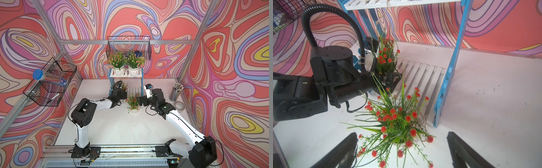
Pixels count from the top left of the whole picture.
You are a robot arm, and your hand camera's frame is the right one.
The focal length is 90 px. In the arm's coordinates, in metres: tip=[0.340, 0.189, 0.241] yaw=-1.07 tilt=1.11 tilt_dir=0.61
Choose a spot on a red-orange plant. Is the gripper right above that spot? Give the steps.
Red-orange plant: pixel (385, 58)
Where the gripper would land: (412, 144)
Offset right in the image ≈ -0.074 m
Offset up in the image ≈ 0.214 m
Image right, in the arm's axes = (cos(yaw), sin(yaw)) = (cos(-1.07), sin(-1.07)) = (0.480, -0.877)
Image up, in the arm's axes = (-sin(yaw), cos(yaw)) = (0.877, 0.480)
Move = offset right · image right + offset up · image up = -0.074 · (0.480, -0.877) + 0.214 · (0.877, 0.480) = (0.152, 0.168) m
Goal = tip + move = (0.340, 0.189) + (0.152, 0.168) = (0.492, 0.357) m
Length of the move = √(0.152² + 0.168²) = 0.227 m
Lined up (within 0.02 m)? 0.227 ≥ 0.02, so no
